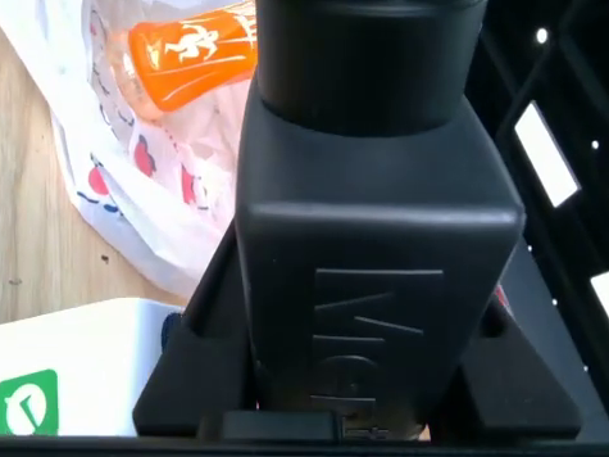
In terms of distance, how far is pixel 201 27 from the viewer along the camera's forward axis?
318 mm

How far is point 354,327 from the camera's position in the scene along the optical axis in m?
0.06

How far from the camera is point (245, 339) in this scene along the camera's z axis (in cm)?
8.0

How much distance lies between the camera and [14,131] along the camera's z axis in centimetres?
19.0

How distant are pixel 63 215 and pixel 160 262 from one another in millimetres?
63

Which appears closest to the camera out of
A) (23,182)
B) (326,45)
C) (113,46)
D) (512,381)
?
(326,45)

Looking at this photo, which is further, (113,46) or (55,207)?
(113,46)

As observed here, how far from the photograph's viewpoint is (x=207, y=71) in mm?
327

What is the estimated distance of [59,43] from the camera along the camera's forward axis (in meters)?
0.22

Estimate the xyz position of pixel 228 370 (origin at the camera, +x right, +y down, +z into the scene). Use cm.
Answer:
(-1.3, 2.5, 7.4)

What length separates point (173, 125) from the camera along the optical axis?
397mm

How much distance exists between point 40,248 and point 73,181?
44 millimetres

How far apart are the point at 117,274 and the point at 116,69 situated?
0.550ft

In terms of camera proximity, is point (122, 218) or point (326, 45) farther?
point (122, 218)

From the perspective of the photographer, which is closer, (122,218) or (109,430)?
(109,430)

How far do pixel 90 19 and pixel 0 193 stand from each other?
17.8 cm

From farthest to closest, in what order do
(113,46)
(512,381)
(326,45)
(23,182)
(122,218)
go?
(113,46) → (122,218) → (23,182) → (512,381) → (326,45)

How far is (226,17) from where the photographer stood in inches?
12.49

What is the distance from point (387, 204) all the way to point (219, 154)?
0.46 meters

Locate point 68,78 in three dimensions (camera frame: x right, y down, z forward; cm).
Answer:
(-11.4, -7.2, 20.4)

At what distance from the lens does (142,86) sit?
32.4 centimetres

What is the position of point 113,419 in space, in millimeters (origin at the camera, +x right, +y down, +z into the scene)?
(-52, 52, 115)

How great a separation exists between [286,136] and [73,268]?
180 mm
